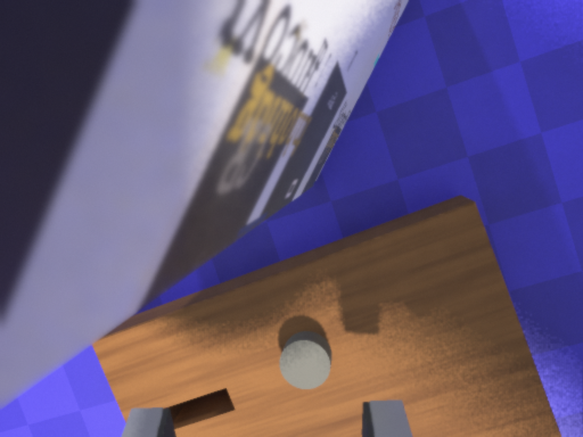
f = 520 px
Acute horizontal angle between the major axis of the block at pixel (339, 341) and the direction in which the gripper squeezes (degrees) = 19 degrees
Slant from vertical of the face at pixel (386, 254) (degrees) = 90 degrees
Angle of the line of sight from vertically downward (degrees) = 11 degrees
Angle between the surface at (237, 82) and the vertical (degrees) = 0 degrees
